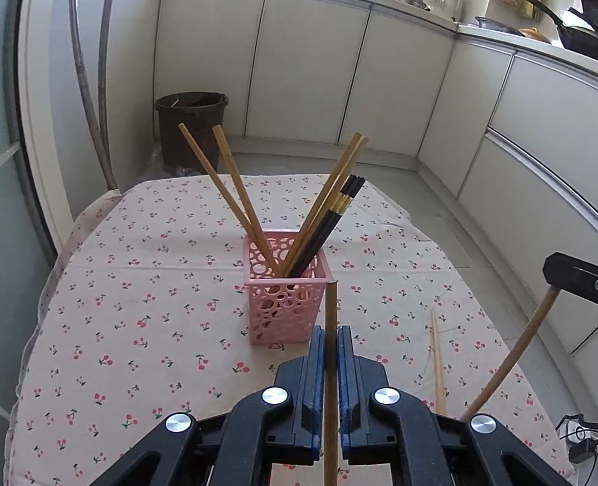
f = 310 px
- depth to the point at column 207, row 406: 25.5 cm
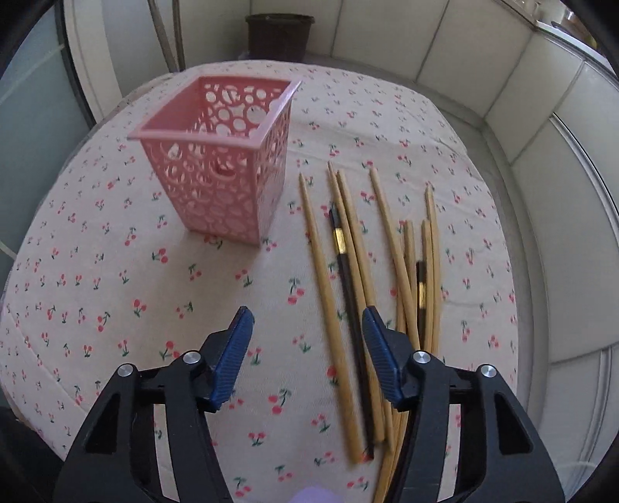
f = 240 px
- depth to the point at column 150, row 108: 26.1 cm
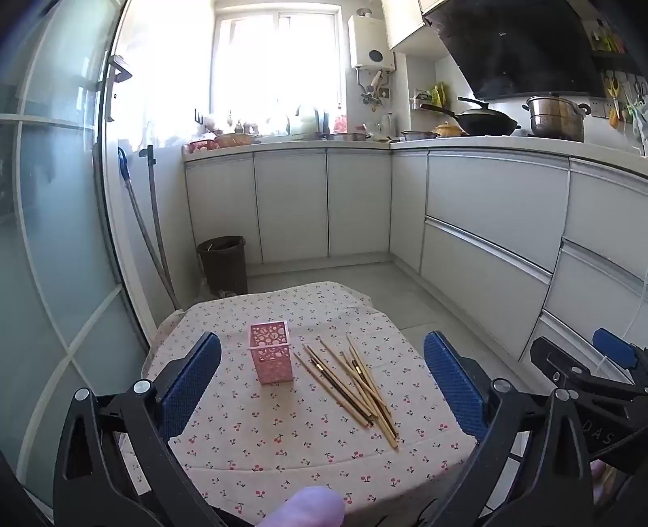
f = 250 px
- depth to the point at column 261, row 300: 74.0 cm
